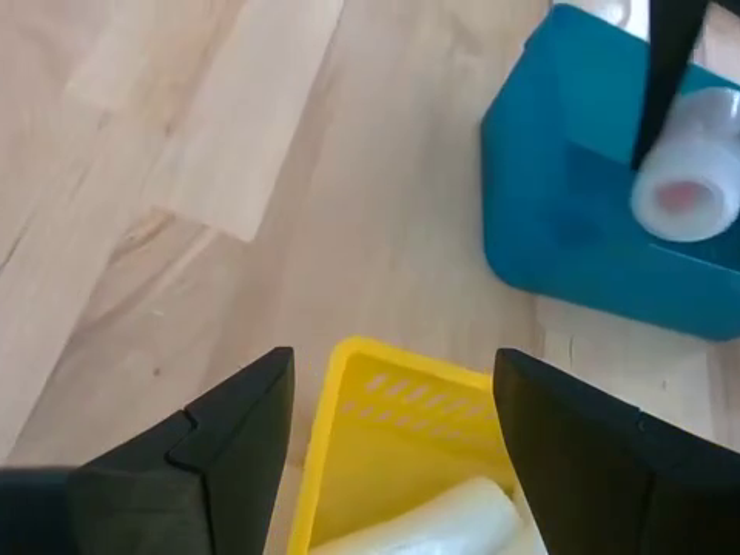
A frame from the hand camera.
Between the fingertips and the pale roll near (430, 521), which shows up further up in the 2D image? the fingertips
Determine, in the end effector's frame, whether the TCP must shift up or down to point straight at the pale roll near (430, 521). down
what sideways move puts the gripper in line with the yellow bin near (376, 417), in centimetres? 0.4 cm to the left
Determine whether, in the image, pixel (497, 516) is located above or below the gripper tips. below
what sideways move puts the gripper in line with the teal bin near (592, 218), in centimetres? 7.7 cm to the right
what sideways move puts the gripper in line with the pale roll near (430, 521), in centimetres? 1.3 cm to the right
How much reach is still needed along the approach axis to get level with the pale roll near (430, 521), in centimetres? about 2.7 cm
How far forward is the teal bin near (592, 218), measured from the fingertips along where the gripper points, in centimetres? about 8.6 cm
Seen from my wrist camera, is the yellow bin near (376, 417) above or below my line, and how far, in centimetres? 5.1 cm down
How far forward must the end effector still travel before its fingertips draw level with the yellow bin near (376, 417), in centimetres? about 5.3 cm
